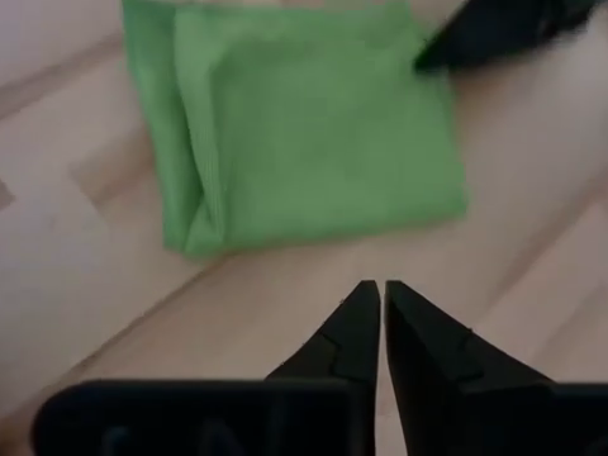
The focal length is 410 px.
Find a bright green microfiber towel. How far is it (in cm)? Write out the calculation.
Position in the image: (300, 126)
Edge pixels: (150, 130), (447, 89)
Size in pixels = √((447 − 150)² + (130 − 89)²) = 300 px
True size ≈ 20.2 cm
Depth = focal length × true size / size in pixels = 410 × 20.2 / 300 = 27.6 cm
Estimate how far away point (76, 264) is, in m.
0.228
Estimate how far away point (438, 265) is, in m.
0.280
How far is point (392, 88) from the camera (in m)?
0.285
